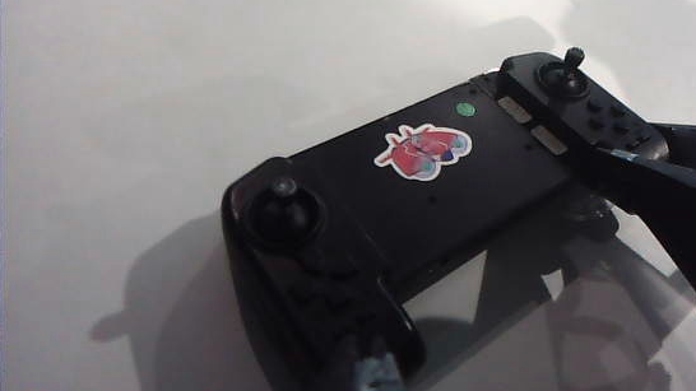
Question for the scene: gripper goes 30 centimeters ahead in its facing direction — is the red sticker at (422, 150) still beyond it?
no
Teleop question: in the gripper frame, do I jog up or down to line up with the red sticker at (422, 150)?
down
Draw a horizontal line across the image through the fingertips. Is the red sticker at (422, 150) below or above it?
above
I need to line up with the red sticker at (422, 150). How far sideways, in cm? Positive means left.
-1
